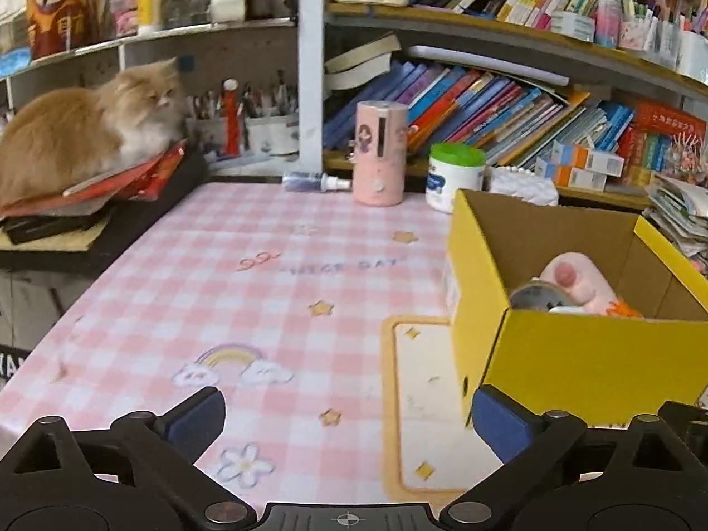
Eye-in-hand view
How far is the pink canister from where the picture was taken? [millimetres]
631
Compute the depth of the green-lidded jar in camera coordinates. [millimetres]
628
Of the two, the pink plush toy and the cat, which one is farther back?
cat
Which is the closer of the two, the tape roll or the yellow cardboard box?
yellow cardboard box
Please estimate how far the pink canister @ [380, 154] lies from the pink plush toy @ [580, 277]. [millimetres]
372
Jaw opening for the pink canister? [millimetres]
84
